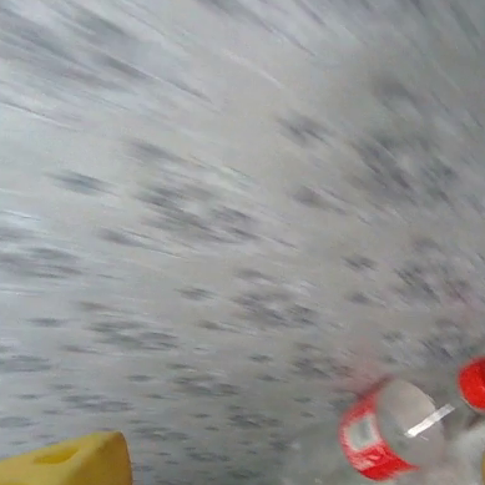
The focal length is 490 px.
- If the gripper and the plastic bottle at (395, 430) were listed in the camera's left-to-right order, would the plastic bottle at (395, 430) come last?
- yes
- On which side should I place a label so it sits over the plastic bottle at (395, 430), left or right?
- right
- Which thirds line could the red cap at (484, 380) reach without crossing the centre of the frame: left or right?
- right
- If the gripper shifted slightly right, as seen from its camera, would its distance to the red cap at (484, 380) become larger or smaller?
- smaller
